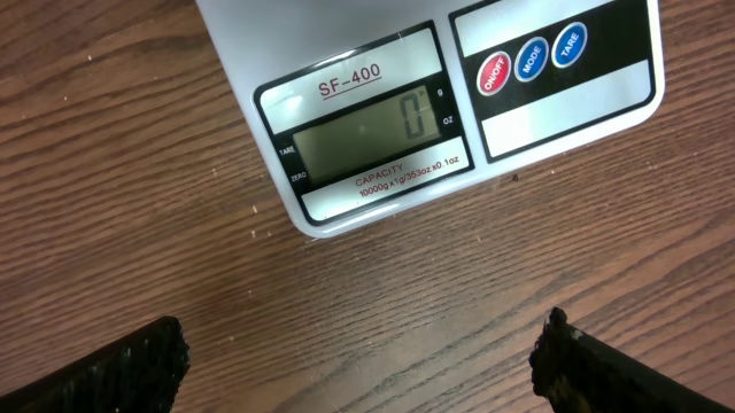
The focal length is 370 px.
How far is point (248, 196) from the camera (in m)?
0.159
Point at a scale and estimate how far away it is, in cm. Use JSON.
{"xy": [379, 126], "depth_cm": 13.8}
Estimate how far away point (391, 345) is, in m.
0.174
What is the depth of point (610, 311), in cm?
17.4
